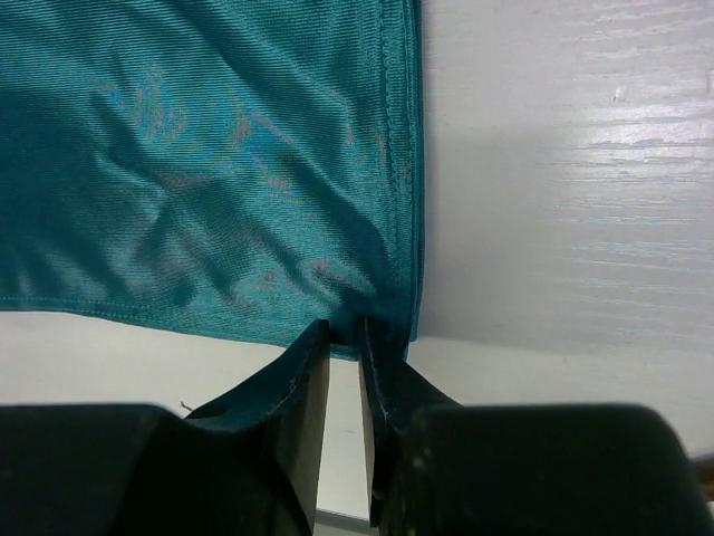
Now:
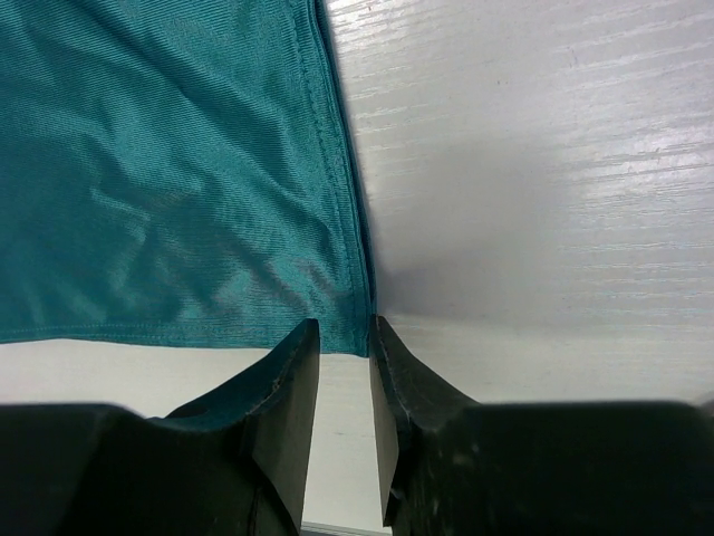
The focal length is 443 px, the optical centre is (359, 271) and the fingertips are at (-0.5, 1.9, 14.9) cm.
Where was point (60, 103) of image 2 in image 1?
[65, 49]
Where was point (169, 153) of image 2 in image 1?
[197, 127]
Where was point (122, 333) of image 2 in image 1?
[123, 313]
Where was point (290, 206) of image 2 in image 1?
[338, 204]
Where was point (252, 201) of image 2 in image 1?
[292, 193]
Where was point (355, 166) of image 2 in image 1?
[423, 173]
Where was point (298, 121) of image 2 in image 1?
[366, 114]
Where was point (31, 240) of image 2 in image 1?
[20, 203]
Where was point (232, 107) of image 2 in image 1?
[286, 87]
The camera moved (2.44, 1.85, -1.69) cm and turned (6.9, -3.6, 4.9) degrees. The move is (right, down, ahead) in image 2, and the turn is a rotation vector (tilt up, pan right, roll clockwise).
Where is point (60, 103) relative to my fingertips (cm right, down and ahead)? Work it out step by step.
Same point in image 1: (65, 49)
Lens distortion: small
With the camera's turn undone = (65, 49) rotated by (-6.9, 3.6, -4.9) degrees = (102, 141)
Disparity in x = 102 − 60 = 42 px
Pixels from centre = 102 − 359 = -257 px
Depth = (focal length × move right − pixels from centre × move ahead) / disparity = (443 × 2.44 − (-257) × (-1.69)) / 42 = (1080.92 − 434.33) / 42 = 646.59 / 42 = 15.4 cm
Right of the camera = (x − centre x) × depth / focal length = (60 − 359) × 15.4 / 443 = -10.4 cm
Down from the camera = (y − centre y) × depth / focal length = (103 − 271) × 15.4 / 443 = -5.8 cm
From the fingertips = (right, down, depth) − fingertips = (-10.4, -5.8, 15.4) − (-0.5, 1.9, 14.9) = (-9.9, -7.7, 0.5) cm
Between the fingers? no
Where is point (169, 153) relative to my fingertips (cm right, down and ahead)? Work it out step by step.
Same point in image 1: (197, 127)
Lens distortion: small
With the camera's turn undone = (197, 127) rotated by (-6.9, 3.6, -4.9) degrees = (223, 199)
Disparity in x = 223 − 169 = 54 px
Pixels from centre = 223 − 359 = -136 px
Depth = (focal length × move right − pixels from centre × move ahead) / disparity = (443 × 2.44 − (-136) × (-1.69)) / 54 = (1080.92 − 229.84) / 54 = 851.08 / 54 = 15.8 cm
Right of the camera = (x − centre x) × depth / focal length = (169 − 359) × 15.8 / 443 = -6.8 cm
Down from the camera = (y − centre y) × depth / focal length = (153 − 271) × 15.8 / 443 = -4.2 cm
From the fingertips = (right, down, depth) − fingertips = (-6.8, -4.2, 15.8) − (-0.5, 1.9, 14.9) = (-6.3, -6.1, 0.9) cm
Between the fingers? no
